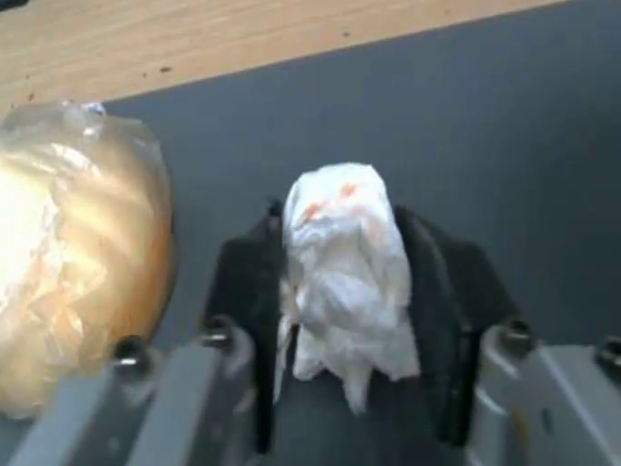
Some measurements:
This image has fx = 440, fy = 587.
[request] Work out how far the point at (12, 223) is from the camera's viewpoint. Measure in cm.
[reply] Approximately 13.1 cm.
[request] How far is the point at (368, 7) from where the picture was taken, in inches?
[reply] Approximately 9.6 in.
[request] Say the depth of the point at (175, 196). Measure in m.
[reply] Approximately 0.194 m.
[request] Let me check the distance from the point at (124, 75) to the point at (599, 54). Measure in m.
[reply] Approximately 0.242 m.
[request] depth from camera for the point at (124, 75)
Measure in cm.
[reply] Approximately 26.1 cm.
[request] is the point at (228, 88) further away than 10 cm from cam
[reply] Yep.
